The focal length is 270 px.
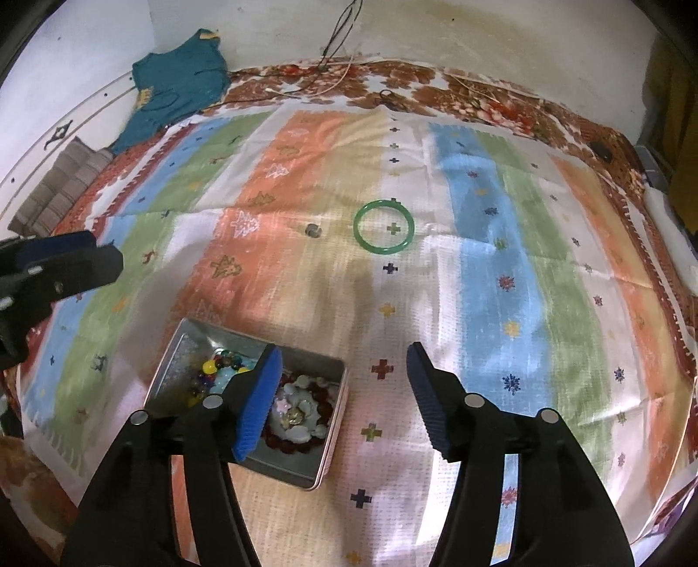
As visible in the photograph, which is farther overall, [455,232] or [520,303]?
[455,232]

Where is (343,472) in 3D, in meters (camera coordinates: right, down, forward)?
(-0.004, 0.146, 0.172)

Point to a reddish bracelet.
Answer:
[323,409]

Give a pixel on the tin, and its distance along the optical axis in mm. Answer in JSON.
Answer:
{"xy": [331, 435], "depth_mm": 144}

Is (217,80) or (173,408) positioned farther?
(217,80)

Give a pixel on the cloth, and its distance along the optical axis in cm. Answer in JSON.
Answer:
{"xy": [502, 262], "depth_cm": 29.1}

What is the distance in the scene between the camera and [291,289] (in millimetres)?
281

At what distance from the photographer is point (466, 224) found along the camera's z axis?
325 mm

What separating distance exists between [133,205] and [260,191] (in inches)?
10.98

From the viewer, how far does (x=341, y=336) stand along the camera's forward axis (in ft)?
0.827

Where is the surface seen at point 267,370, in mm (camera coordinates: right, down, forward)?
(-30, 32, 94)

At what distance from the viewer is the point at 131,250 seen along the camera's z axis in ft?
1.018

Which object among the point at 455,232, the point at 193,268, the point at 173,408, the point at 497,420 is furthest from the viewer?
the point at 455,232

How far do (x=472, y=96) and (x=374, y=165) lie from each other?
1.758 feet

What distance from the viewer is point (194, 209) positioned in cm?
34.9

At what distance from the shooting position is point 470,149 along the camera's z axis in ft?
1.484

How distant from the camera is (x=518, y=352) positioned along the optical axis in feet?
0.768

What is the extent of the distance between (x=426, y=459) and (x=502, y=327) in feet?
0.515

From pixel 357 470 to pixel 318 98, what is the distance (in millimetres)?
776

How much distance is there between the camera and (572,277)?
0.933 feet
